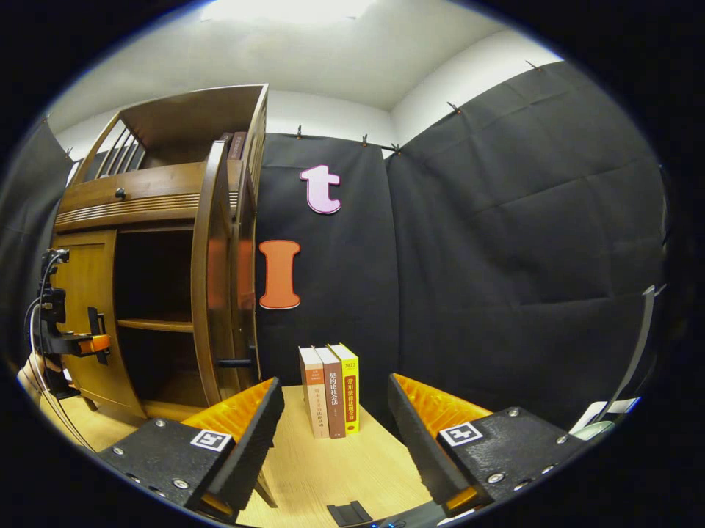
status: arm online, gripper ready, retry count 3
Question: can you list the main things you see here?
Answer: books, a table, a wooden cabinet, two letters, black cloth and gripper fingers

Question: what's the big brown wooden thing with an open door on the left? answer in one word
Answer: cabinet

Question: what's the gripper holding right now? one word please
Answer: nothing

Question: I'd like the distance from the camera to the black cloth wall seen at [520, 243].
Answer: About 0.617 metres.

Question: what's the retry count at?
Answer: it's at 3

